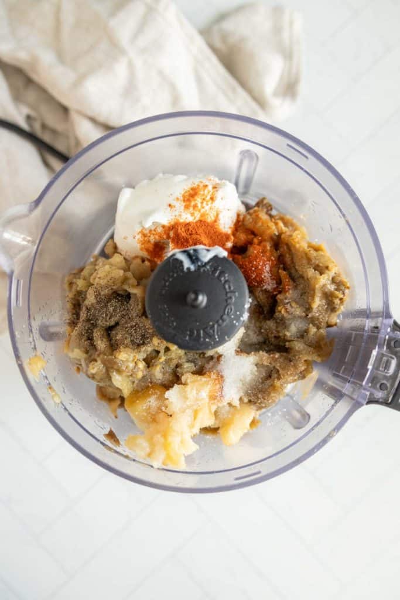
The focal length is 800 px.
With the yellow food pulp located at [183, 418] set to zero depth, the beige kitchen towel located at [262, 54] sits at 10.0 centimetres.
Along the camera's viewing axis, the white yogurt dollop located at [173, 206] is 43.8 centimetres out.
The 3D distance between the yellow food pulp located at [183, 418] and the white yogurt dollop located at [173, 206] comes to 11.5 centimetres.
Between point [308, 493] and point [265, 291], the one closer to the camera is point [265, 291].
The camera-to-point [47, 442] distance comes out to 51.8 centimetres.
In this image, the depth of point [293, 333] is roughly 42.1 centimetres.
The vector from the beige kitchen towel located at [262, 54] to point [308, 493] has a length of 28.4 centimetres.
